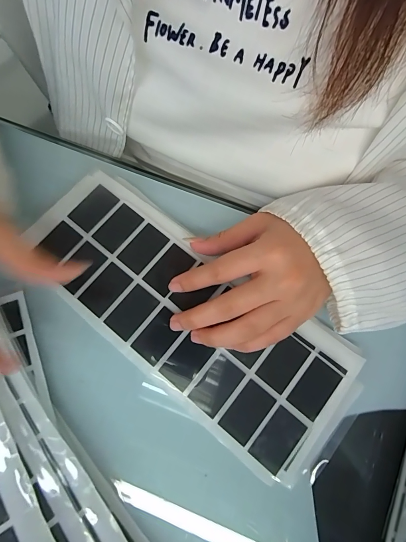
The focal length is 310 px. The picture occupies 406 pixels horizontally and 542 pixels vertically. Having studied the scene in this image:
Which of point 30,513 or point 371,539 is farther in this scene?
point 371,539

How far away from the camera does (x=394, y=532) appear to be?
0.682 feet

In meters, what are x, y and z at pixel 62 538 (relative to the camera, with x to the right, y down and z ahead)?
(-0.091, 0.172, 0.200)

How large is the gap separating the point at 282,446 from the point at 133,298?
15.5 centimetres

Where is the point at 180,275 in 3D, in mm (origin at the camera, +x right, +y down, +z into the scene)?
(-17, 4, 241)

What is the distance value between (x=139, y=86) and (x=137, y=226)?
10.3 cm

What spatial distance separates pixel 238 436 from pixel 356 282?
5.34 inches

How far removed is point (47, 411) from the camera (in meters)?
0.226

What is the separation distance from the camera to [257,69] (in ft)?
0.596

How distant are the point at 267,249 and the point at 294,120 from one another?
0.079m

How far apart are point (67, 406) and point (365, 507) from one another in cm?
24.0

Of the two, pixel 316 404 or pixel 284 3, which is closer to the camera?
pixel 284 3

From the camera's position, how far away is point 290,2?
0.158m

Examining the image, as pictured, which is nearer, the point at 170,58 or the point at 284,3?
the point at 284,3

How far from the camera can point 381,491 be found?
0.230 m

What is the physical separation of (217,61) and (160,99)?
0.049 meters

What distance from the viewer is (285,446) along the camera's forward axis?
0.222 m

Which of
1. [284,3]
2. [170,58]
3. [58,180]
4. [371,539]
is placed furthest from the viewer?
[58,180]

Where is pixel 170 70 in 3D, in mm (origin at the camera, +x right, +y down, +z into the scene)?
(-21, -126, 195)

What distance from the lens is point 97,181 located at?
0.275m

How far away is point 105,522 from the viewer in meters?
0.204

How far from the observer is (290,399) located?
230 mm

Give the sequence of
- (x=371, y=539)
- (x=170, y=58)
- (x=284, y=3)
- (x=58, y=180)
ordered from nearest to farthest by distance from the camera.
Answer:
(x=284, y=3), (x=170, y=58), (x=371, y=539), (x=58, y=180)
